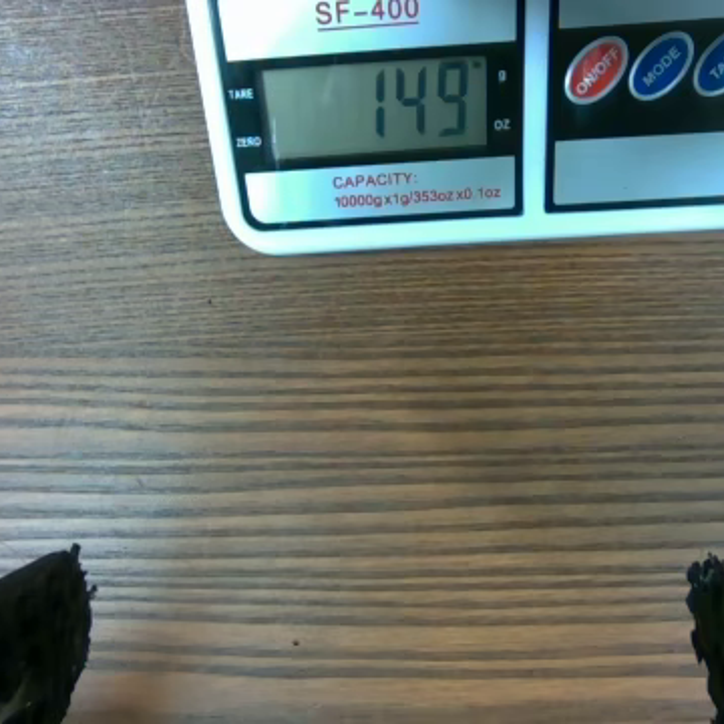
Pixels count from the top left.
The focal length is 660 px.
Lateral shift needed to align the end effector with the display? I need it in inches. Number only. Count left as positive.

0.3

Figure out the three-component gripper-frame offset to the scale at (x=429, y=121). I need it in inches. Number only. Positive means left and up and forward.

-0.2, 2.2, 3.5

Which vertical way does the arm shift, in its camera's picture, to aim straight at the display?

up

